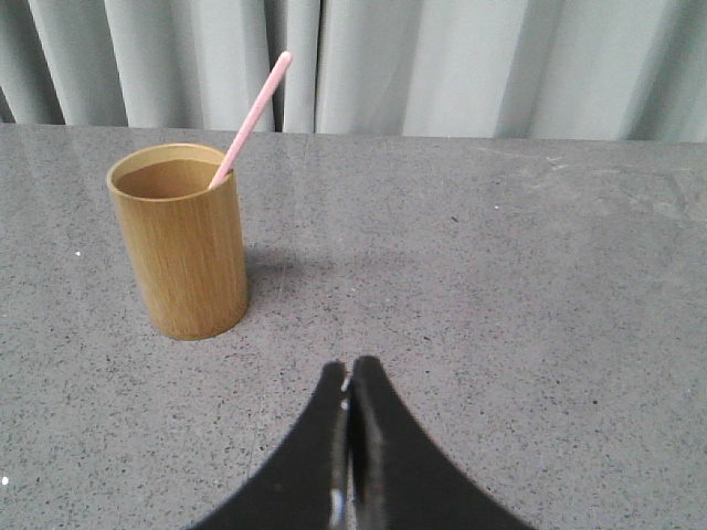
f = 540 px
How far does the camera sit from the tall tan bamboo cylinder? (Unit: inches)
=> 13.9
I'd like the distance from the camera to the thin pale pink chopstick. (Unit: inches)
=> 12.8
What's the actual width across the tall tan bamboo cylinder? (Unit: inches)
=> 3.0
If you measured straight from the thin pale pink chopstick seen at x=281, y=66 to the tall tan bamboo cylinder seen at x=180, y=226 with a ruler, what would you get? (Unit: inches)
=> 4.7
How long is the tall tan bamboo cylinder in reality? (Unit: inches)
=> 5.8
